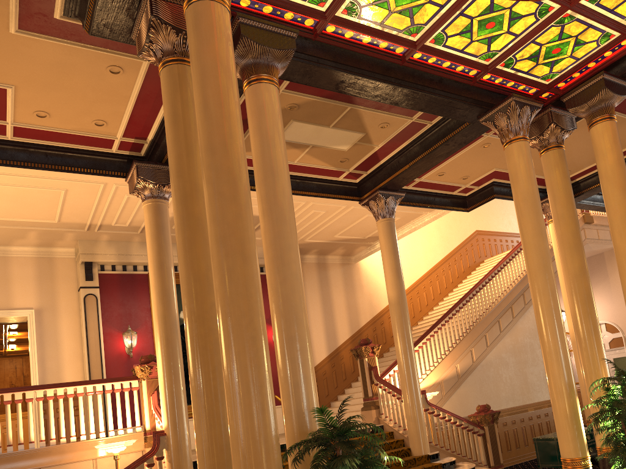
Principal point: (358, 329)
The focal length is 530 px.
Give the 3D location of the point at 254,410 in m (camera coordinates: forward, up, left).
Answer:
(3.72, -0.57, 0.70)

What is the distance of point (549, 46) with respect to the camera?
682cm

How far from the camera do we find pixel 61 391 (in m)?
7.80

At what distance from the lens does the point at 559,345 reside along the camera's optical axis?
279 inches

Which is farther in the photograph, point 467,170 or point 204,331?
point 467,170

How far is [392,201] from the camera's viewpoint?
10.1 m

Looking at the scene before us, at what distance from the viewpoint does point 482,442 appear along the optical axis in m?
10.5

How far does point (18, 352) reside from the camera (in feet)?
48.5

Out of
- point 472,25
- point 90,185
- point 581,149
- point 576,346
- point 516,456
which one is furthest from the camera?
point 516,456

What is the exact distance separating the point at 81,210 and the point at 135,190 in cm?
290

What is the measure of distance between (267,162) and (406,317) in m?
5.25

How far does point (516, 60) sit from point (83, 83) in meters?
5.40

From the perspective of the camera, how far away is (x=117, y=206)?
392 inches

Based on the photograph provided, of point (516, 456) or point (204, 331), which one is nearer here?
point (204, 331)

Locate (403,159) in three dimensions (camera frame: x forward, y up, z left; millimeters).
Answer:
(9257, 2954, -800)

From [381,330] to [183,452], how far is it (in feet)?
30.8

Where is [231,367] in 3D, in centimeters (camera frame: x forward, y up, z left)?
(377, -28, 87)

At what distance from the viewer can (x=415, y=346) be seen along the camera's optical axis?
11598 millimetres

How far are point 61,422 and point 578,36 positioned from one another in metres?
8.72

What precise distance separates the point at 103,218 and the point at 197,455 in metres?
7.70

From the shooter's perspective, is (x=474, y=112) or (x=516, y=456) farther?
(x=516, y=456)

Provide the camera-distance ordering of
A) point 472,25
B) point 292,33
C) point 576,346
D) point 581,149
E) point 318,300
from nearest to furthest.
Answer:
1. point 292,33
2. point 472,25
3. point 581,149
4. point 576,346
5. point 318,300

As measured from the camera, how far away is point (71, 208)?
31.9ft
